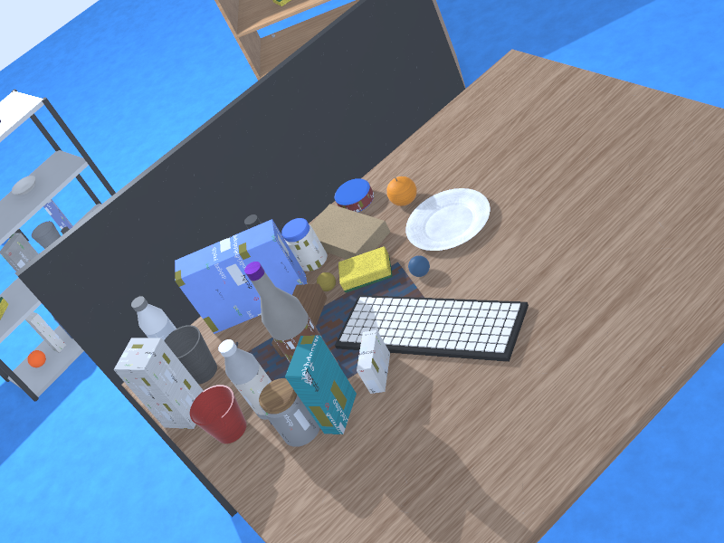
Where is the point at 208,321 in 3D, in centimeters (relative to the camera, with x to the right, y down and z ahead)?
(-32.2, 10.5, 200.8)

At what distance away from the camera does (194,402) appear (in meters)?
1.79

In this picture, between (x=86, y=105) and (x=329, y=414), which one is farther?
(x=86, y=105)

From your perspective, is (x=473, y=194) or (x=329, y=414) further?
(x=473, y=194)

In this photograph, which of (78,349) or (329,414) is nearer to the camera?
(329,414)

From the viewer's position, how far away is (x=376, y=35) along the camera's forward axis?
8.013ft

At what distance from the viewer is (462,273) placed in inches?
73.94

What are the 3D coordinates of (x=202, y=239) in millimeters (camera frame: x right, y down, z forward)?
(-393, -79, 2355)

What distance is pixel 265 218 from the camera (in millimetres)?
2447

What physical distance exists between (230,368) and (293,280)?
31.5 cm

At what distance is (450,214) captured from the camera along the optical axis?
6.591 ft

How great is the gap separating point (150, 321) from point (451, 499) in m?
0.74

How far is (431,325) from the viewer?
1.79m

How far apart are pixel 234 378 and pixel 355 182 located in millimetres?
626

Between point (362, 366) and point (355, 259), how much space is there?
0.34 meters

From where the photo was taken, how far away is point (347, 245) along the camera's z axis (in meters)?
2.01

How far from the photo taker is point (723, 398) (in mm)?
2438
